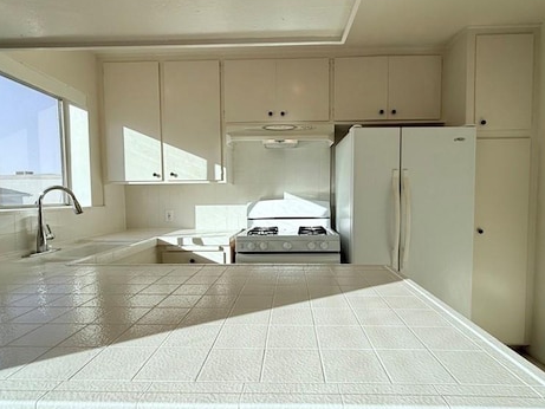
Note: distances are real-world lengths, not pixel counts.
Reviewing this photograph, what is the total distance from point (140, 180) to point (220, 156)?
680 millimetres

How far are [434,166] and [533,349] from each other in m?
1.60

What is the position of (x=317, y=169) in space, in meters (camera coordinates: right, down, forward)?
(0.40, -0.30, 3.03)

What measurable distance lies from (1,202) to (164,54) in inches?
63.2

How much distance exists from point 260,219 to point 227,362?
93.3 inches

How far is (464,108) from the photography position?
2459 millimetres

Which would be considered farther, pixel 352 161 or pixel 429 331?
pixel 352 161

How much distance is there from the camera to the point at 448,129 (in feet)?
7.44

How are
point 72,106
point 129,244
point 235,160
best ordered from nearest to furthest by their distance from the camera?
point 129,244, point 72,106, point 235,160

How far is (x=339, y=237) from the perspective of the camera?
2.50 meters

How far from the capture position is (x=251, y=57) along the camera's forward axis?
2775 mm

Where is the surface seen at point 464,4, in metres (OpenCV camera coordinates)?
(1.21, -1.26, 2.19)

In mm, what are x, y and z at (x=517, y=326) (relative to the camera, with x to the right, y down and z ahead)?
(1844, 923, 2530)

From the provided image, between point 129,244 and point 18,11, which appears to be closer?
point 18,11

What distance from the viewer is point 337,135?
9.99ft

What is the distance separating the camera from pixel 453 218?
7.49 feet

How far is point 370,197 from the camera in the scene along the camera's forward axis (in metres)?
2.28

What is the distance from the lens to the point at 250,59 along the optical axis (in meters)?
2.78

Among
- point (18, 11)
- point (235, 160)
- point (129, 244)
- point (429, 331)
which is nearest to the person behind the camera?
point (429, 331)

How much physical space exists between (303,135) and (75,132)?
169 centimetres

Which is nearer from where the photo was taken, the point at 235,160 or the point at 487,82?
the point at 487,82

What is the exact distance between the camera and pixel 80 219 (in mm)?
2449

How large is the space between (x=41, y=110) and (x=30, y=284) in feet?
5.42
